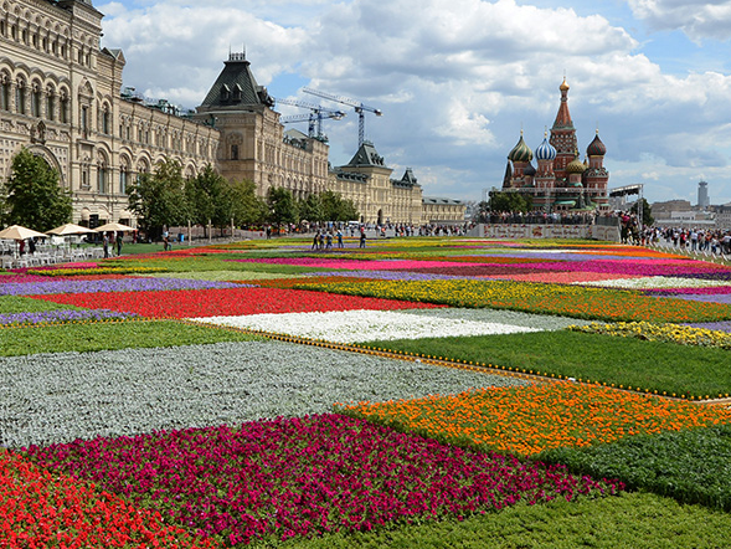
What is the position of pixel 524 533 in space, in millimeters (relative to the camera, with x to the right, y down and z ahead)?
(1596, 2618, 8679)

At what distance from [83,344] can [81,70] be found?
61.8m

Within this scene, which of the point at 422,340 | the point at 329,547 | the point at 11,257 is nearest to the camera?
the point at 329,547

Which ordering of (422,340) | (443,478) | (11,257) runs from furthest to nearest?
(11,257) → (422,340) → (443,478)

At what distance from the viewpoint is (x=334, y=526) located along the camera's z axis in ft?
28.6

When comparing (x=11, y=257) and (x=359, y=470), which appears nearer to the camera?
(x=359, y=470)

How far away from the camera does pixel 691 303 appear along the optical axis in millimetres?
28796

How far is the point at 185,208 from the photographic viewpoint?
7615 cm

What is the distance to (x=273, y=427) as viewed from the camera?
1238cm

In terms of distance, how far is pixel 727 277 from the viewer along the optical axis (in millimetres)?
41236

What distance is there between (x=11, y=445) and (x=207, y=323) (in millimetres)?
11617

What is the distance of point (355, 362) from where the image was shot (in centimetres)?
1783

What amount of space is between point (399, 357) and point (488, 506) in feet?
30.4

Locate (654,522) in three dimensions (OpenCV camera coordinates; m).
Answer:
(3.00, 2.58, 9.02)

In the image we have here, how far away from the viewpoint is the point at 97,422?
1254cm

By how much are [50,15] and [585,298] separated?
56085 mm

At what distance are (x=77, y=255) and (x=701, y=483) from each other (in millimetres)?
49933

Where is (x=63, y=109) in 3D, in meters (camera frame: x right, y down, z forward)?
(-25.45, -13.81, 71.75)

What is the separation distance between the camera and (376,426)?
41.5 ft

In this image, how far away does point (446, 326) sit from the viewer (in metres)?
23.1

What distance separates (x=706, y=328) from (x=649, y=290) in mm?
11290

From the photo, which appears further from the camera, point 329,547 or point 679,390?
point 679,390

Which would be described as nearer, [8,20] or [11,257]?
[11,257]
